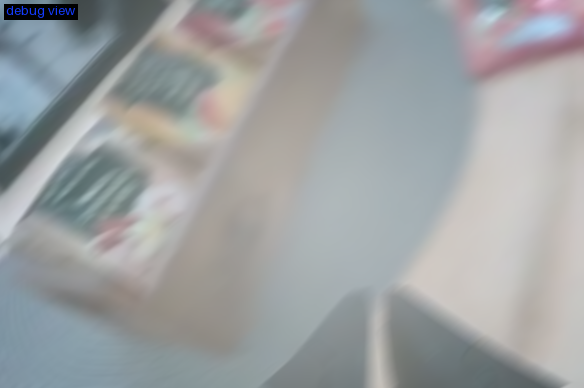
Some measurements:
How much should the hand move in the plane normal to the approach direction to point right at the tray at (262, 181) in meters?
0.044 meters left, then 0.003 meters up
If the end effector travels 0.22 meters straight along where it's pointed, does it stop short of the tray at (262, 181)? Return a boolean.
False
